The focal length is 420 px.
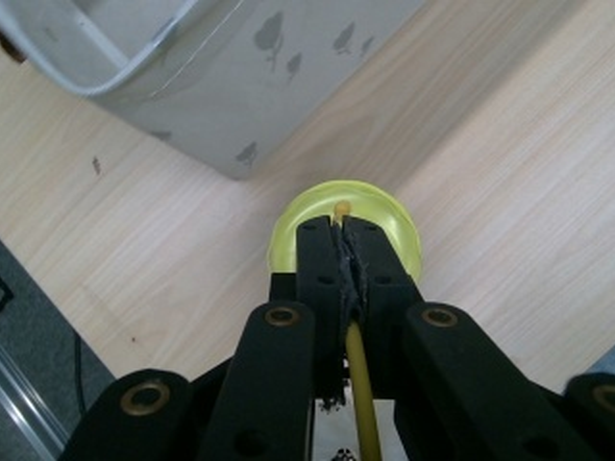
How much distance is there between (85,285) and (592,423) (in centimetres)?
37.3

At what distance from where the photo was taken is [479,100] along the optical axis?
1.029 feet

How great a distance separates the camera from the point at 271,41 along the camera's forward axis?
196 mm

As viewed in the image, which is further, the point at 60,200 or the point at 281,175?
the point at 60,200

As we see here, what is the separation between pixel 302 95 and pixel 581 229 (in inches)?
8.67

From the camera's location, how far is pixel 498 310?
306mm

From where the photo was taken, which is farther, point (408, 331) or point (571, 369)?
point (571, 369)

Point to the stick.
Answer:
[358, 385]

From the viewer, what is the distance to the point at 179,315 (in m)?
0.34

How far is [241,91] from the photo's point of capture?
21.2 cm

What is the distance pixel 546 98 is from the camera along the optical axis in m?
0.31

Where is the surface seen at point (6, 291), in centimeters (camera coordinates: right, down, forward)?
(-78.7, 15.8, 106.1)

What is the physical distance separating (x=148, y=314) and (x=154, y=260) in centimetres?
4.5

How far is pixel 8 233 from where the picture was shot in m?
0.36

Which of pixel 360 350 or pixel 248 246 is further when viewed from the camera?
pixel 248 246

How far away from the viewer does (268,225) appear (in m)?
0.33

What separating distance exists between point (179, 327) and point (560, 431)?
0.32 meters

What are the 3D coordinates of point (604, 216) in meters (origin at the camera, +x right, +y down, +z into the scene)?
(0.212, -0.010, 0.299)
